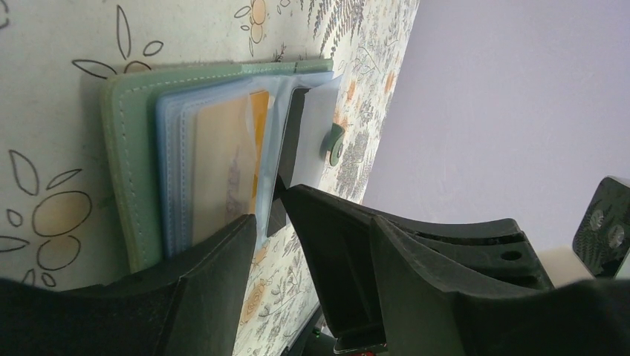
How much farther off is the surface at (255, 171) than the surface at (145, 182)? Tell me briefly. With the surface at (145, 182) set to zero depth, the surface at (255, 171) sits at 5.8 cm.
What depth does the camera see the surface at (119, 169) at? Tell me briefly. The depth of the surface at (119, 169) is 7.4 cm.
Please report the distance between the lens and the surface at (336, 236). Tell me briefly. The surface at (336, 236) sits 16.6 cm from the camera.
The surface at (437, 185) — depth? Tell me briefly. Along the camera's viewing axis, the surface at (437, 185) is 64.4 cm out.
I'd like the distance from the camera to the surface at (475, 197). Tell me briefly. The surface at (475, 197) has a depth from the camera of 62.7 cm.
